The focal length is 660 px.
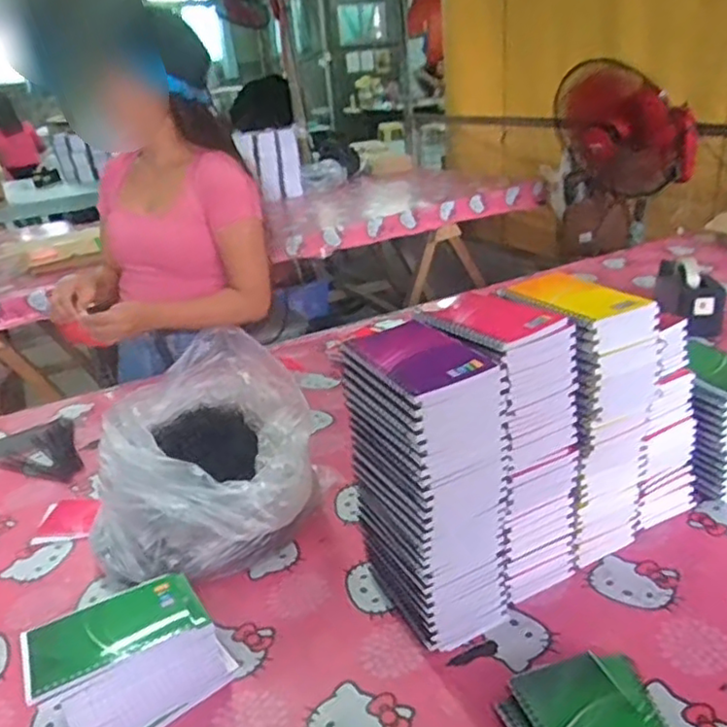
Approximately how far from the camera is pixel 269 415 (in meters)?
0.81

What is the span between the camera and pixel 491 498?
23.66 inches

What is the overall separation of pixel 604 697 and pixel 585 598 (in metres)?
0.15

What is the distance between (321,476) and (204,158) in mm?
731

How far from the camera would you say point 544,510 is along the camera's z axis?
67.1 cm

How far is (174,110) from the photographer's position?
4.223ft

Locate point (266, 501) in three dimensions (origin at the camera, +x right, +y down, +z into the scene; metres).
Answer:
(-0.096, 0.137, 0.658)

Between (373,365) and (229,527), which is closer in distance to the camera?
(373,365)

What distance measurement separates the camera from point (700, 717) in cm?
55.6

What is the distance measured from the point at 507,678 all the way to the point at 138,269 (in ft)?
3.71

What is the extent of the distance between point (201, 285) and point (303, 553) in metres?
0.78

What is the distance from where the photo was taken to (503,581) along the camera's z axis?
65.8 centimetres

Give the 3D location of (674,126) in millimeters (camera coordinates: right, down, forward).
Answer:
(1068, -815, 2297)

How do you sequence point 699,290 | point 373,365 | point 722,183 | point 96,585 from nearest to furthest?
point 373,365
point 96,585
point 699,290
point 722,183

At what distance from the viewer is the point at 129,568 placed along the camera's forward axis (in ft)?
2.37

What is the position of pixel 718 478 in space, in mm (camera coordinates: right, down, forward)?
(433, 140, 811)

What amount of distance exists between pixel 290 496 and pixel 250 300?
2.627ft

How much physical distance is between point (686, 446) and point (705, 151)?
6.115 feet

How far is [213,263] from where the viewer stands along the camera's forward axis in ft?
4.48

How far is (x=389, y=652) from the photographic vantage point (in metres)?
0.64

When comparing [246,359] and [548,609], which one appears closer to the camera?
[548,609]

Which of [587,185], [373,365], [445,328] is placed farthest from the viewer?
[587,185]
